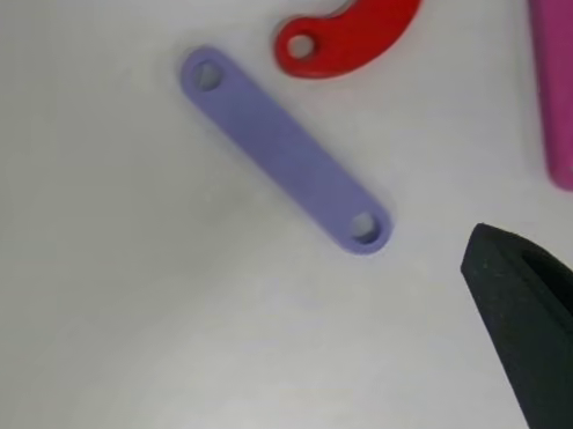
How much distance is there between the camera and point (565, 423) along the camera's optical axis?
0.10m

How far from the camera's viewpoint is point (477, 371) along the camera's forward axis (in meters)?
0.27

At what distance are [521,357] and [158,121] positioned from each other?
0.528ft

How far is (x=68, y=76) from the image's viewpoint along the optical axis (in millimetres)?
241

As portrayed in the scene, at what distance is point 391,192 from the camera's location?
0.26 m

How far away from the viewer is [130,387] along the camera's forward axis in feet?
0.80

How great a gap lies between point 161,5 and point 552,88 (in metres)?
0.13

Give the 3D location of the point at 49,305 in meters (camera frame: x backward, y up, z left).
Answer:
(-0.238, -0.030, 0.079)

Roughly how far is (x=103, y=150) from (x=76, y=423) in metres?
0.09

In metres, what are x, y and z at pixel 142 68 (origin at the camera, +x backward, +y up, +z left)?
(-0.246, 0.048, 0.048)

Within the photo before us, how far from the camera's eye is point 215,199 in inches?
9.85

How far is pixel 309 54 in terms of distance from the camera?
0.839 feet

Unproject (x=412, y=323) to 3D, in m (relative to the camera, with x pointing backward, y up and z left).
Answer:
(-0.263, -0.037, -0.041)

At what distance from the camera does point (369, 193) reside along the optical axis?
254mm

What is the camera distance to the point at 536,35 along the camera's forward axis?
0.886 feet

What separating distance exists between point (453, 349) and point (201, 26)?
5.39 inches

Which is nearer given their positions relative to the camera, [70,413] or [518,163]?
[70,413]

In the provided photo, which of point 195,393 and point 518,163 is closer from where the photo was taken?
point 195,393

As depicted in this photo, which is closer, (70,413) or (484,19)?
(70,413)

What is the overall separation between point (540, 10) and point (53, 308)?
183mm

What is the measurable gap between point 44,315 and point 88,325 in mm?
15
